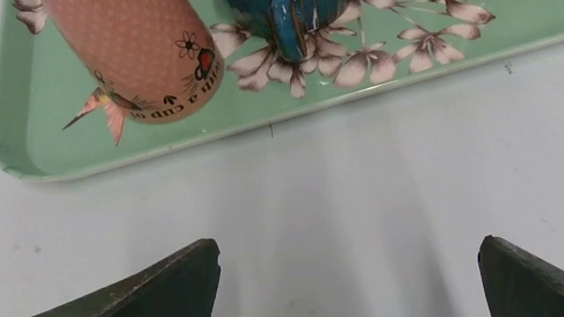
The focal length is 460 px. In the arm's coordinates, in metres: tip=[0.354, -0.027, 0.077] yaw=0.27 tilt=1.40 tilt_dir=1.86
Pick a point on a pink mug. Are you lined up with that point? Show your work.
Pink mug: at (117, 8)
Spot straight below the gripper: (365, 303)
Error right in the image: about -0.102 m
Error up in the image: about 0.112 m
Image right, in the arm's axes = (cos(yaw), sin(yaw)) = (cos(0.27), sin(0.27)) = (0.964, 0.267)
Image up, in the arm's axes = (-sin(yaw), cos(yaw)) = (-0.267, 0.964)
Move = error right * image right + error up * image up = -0.102 * (0.964, 0.267) + 0.112 * (-0.267, 0.964) = (-0.128, 0.081) m
New position = tip + move = (0.354, -0.027) + (-0.128, 0.081) = (0.226, 0.054) m
Distance to move = sqrt((-0.128)^2 + 0.081^2) = 0.151 m
Lined up (within 0.02 m)? 0.151 >= 0.02, so no
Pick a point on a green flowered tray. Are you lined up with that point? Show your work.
Green flowered tray: at (424, 20)
Spot straight below the gripper: (365, 303)
Error right in the image: about 0.039 m
Error up in the image: about 0.168 m
Image right, in the arm's axes = (cos(yaw), sin(yaw)) = (cos(0.27), sin(0.27)) = (0.964, 0.267)
Image up, in the arm's axes = (-sin(yaw), cos(yaw)) = (-0.267, 0.964)
Move = error right * image right + error up * image up = 0.039 * (0.964, 0.267) + 0.168 * (-0.267, 0.964) = (-0.007, 0.172) m
New position = tip + move = (0.354, -0.027) + (-0.007, 0.172) = (0.347, 0.145) m
Distance to move = sqrt((-0.007)^2 + 0.172^2) = 0.172 m
Lined up (within 0.02 m)? 0.172 >= 0.02, so no
